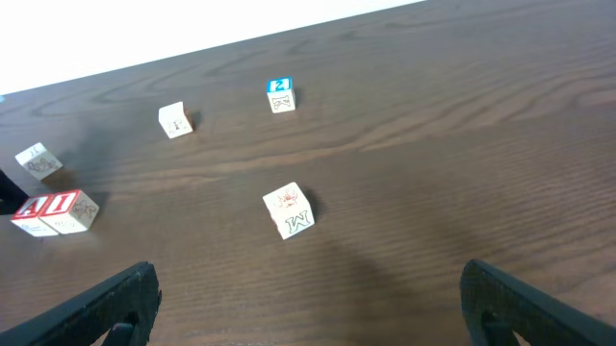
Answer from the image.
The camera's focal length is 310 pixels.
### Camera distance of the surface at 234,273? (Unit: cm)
24.9

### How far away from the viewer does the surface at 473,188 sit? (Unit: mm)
266

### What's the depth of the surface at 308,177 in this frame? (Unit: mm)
307

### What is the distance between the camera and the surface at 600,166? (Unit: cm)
26.0

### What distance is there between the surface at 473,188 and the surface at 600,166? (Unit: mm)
106

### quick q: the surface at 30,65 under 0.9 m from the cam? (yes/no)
Yes.

